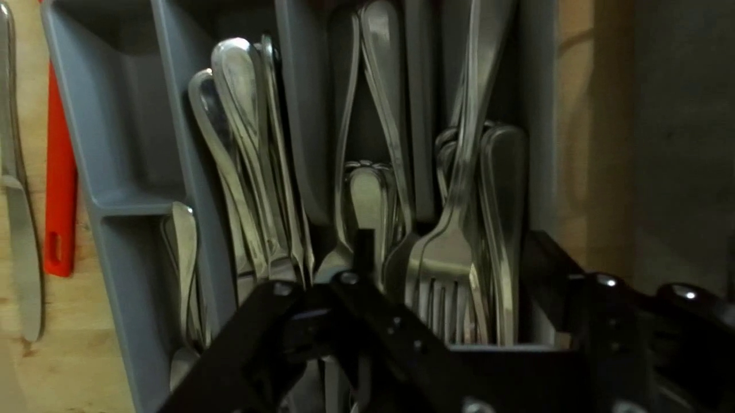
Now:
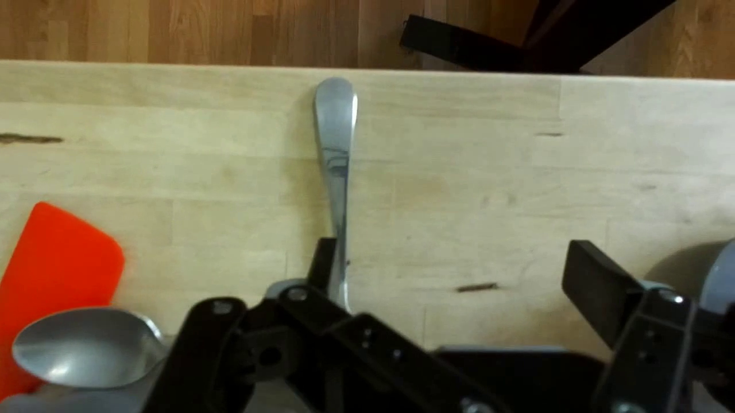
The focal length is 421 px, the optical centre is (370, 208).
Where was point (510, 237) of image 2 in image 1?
out of view
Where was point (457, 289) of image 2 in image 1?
out of view
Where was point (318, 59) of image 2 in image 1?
out of view
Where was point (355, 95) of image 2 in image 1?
out of view
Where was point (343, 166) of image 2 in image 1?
out of view
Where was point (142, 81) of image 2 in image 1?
out of view
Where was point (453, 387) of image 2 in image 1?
on the gripper
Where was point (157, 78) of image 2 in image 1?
out of view
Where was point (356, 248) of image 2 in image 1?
out of view
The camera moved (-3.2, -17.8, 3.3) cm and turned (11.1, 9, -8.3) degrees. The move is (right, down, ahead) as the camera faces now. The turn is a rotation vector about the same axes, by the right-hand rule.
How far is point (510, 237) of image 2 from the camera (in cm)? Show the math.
Same point in image 1: out of view, so can't triangulate
Estimated depth ≈ 20.7 cm
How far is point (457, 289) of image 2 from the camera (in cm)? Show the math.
Same point in image 1: out of view, so can't triangulate
Estimated depth ≈ 20.9 cm
